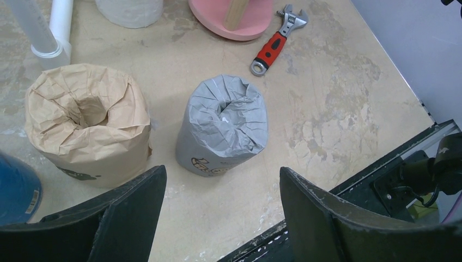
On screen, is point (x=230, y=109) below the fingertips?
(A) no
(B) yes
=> (A)
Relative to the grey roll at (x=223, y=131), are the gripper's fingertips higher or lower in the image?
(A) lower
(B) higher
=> (A)
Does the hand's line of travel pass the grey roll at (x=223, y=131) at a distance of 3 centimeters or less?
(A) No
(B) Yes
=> (A)
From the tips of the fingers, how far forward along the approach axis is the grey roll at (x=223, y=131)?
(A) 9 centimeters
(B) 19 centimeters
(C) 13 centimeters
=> (A)
